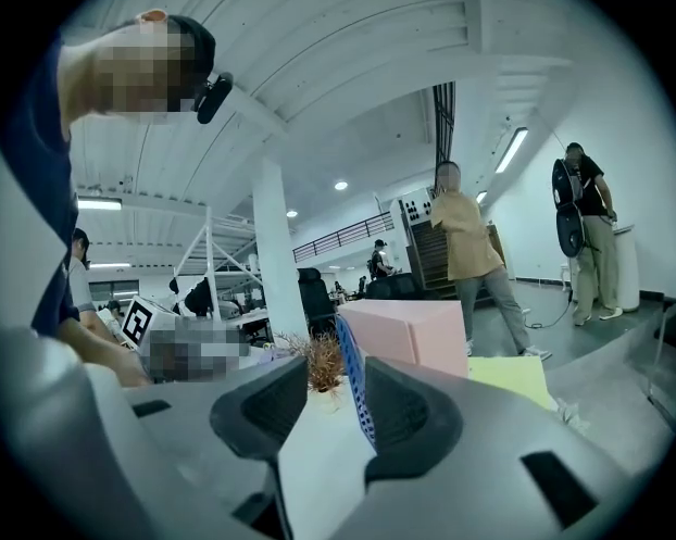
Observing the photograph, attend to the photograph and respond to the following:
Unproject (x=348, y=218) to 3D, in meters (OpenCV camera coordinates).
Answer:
(0.477, -2.377, 7.419)

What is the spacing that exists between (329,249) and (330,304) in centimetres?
552.3

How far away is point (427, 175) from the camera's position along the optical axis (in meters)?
6.191

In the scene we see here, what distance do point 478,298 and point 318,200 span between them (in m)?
7.207

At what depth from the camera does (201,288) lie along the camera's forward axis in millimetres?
1061

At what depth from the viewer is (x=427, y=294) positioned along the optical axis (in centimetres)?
84.9

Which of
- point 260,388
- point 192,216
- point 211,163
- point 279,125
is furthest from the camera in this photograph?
point 192,216

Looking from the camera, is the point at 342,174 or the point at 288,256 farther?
the point at 342,174

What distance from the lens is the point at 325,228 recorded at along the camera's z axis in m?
7.601

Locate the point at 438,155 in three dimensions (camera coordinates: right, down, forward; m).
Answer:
(2.630, -3.010, 3.401)

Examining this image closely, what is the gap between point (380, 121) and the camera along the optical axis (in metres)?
4.059

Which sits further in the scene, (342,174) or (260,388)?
(342,174)

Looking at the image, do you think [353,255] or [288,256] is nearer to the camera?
[288,256]

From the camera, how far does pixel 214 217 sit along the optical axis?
1175 millimetres

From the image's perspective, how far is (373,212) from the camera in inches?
285.31

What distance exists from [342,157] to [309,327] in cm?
616.0

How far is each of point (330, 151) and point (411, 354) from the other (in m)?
6.448

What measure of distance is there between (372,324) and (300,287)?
1693 mm

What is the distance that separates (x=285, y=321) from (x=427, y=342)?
1.413 m

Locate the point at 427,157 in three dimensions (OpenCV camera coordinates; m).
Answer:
(3.727, -4.734, 5.554)

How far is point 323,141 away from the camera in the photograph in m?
4.485

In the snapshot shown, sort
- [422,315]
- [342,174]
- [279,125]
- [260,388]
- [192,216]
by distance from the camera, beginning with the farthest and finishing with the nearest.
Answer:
[342,174], [192,216], [279,125], [422,315], [260,388]

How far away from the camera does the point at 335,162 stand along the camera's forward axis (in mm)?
5578
